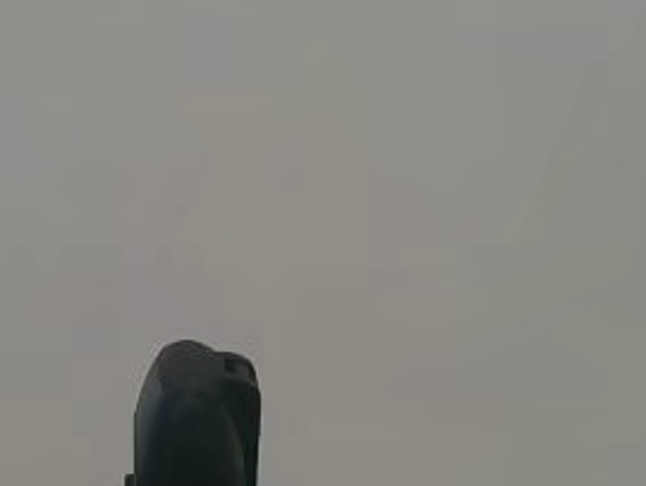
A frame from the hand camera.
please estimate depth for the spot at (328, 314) 0.532 m
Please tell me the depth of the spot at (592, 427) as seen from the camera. 0.502 m
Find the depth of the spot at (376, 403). 0.531 m
